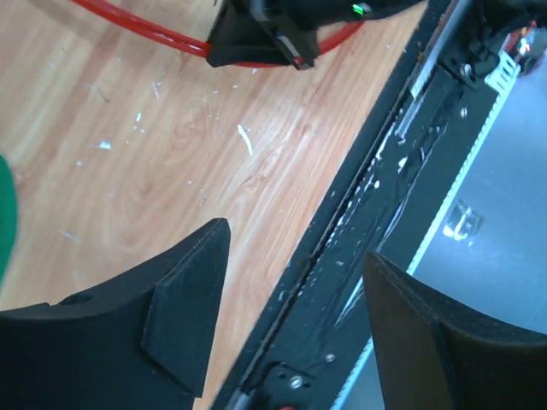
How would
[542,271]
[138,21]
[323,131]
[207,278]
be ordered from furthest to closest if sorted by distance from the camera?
1. [542,271]
2. [323,131]
3. [138,21]
4. [207,278]

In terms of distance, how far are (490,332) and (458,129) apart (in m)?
0.46

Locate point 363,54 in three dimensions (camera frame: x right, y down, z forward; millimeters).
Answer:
(104, -173, 419)

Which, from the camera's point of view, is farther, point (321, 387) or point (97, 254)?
point (321, 387)

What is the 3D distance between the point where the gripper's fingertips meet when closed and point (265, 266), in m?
0.27

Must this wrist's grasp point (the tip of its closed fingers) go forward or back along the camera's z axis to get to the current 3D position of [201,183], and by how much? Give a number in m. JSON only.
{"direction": "forward", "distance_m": 0.239}

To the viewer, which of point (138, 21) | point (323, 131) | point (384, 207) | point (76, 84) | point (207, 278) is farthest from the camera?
point (384, 207)

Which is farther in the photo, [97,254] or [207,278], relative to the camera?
[97,254]

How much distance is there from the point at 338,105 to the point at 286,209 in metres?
0.13

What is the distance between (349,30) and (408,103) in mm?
112

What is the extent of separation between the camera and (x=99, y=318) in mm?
62

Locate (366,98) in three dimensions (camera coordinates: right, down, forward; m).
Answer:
(0.109, -0.124, 0.427)

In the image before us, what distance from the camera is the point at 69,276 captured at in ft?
1.20

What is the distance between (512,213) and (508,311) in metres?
0.15

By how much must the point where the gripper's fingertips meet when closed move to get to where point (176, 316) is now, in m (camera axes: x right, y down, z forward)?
(-0.032, 0.009, -0.051)

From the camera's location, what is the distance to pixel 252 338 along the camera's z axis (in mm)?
423

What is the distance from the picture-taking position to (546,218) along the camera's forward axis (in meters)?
0.52

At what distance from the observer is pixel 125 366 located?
70mm

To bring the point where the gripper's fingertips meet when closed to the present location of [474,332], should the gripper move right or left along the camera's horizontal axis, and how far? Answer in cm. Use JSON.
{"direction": "right", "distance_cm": 3.0}

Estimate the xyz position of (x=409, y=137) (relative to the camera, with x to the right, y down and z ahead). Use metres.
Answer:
(0.169, -0.083, 0.449)

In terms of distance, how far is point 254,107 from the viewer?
393mm

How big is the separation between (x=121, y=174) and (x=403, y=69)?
13.39 inches

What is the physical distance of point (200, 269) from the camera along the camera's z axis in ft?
0.40

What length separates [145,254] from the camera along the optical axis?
381 millimetres

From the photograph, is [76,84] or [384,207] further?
[384,207]

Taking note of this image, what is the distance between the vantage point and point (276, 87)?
1.302 ft

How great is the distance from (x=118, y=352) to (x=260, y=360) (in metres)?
0.39
